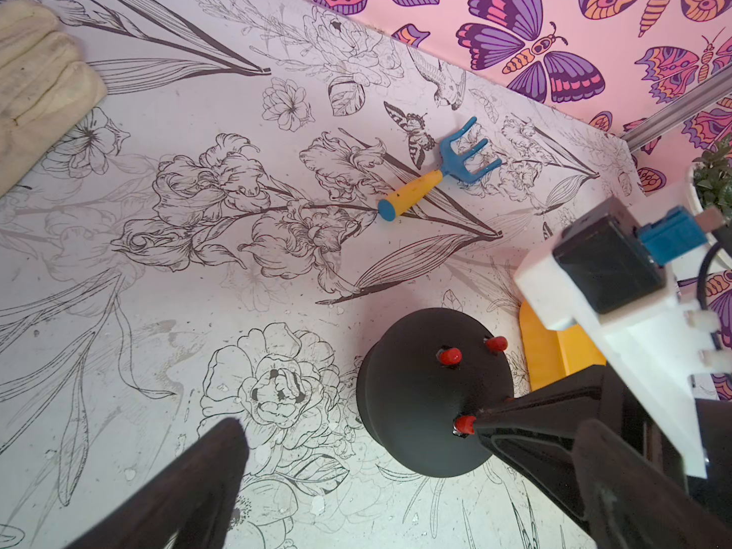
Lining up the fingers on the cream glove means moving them 29.0 centimeters left and 7.7 centimeters up.
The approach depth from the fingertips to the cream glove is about 21.3 centimeters.
